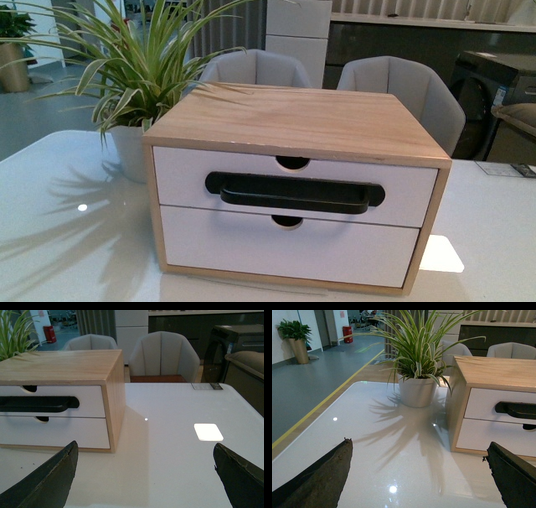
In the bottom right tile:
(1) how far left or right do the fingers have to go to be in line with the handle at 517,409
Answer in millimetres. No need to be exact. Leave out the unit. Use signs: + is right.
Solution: 233
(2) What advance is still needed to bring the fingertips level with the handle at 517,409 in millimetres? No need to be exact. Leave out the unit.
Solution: 224
